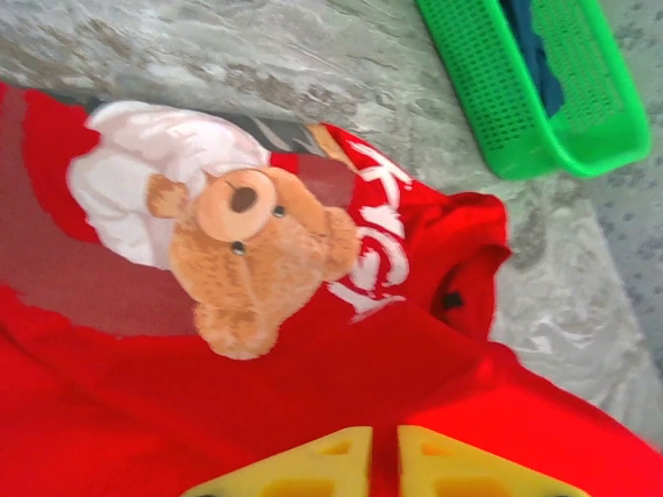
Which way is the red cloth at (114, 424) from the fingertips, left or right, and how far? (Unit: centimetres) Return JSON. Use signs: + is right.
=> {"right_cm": -13.0}
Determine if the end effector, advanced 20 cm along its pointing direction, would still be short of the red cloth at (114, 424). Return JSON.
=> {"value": false}
